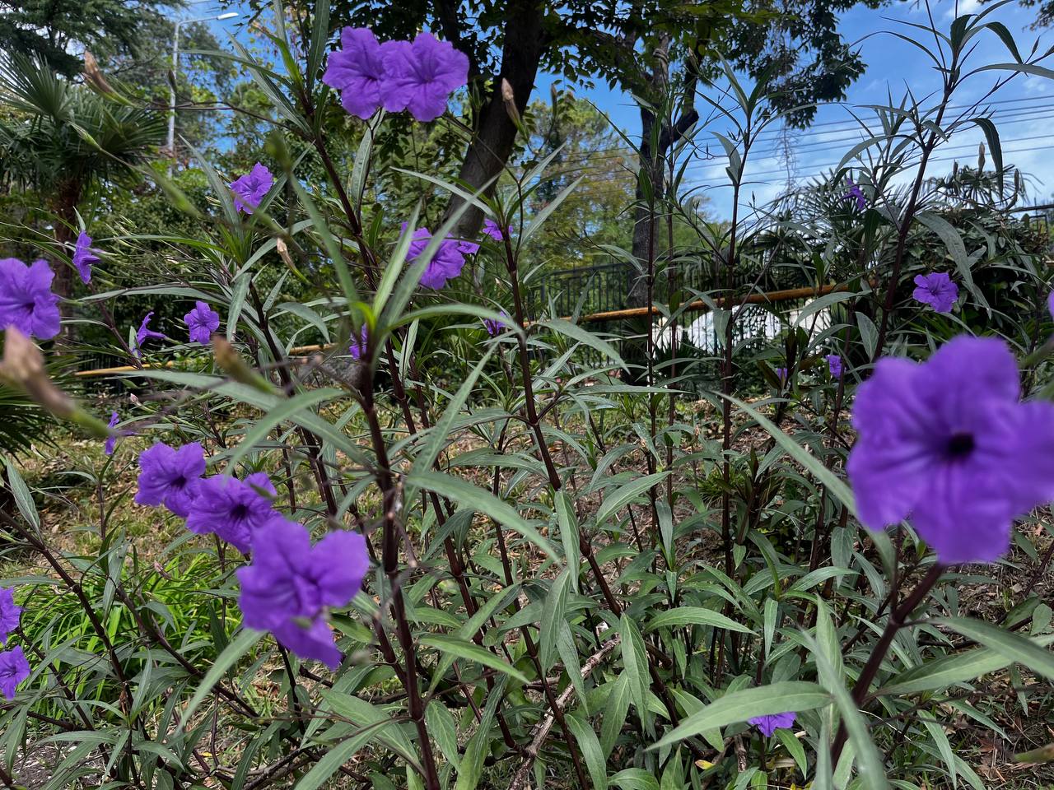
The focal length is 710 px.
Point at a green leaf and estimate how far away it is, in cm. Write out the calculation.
Pixel: (749, 708)
Edges: (650, 745), (821, 689)
Apparent span = √((821 - 650)² + (745 - 689)²) = 180 px
Actual span ≈ 10.0 cm
Distance from the camera = focal length × actual span / apparent span = 710 × 10.0 / 180 = 39.4 cm
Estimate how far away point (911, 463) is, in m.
0.312
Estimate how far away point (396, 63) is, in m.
0.549
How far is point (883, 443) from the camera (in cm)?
31.1
